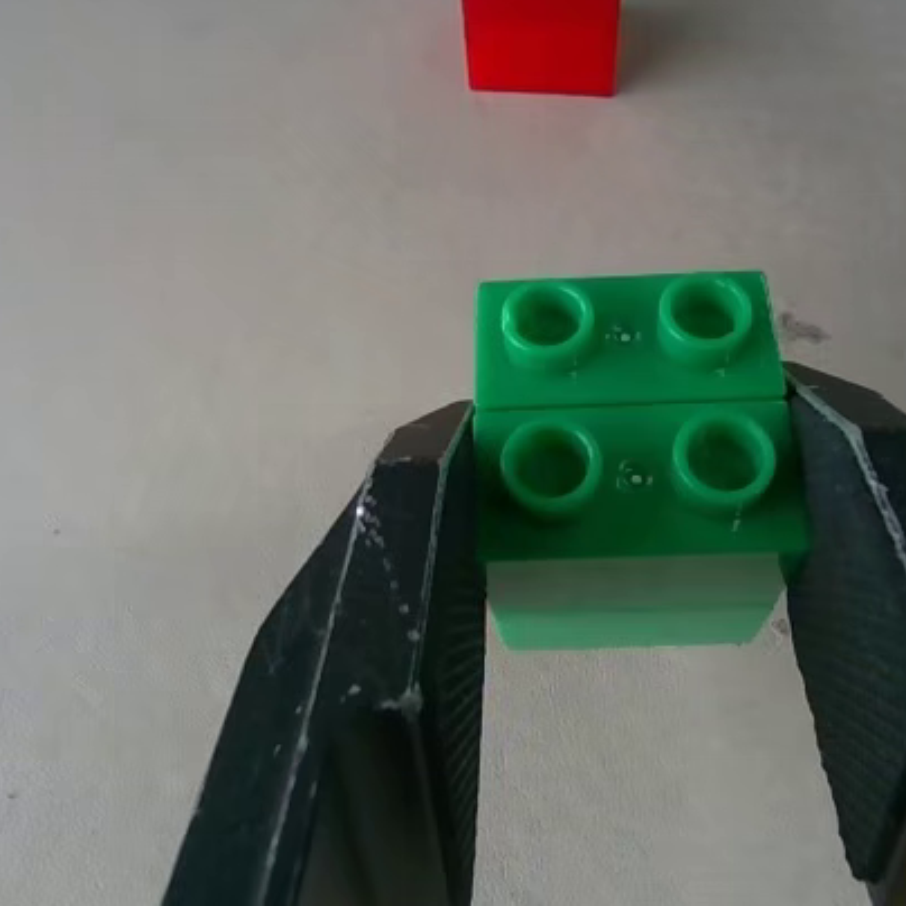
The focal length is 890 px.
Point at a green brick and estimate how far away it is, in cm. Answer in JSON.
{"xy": [646, 339], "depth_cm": 9.5}
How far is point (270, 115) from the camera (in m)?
0.176
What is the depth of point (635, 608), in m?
0.099
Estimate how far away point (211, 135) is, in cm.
17.4
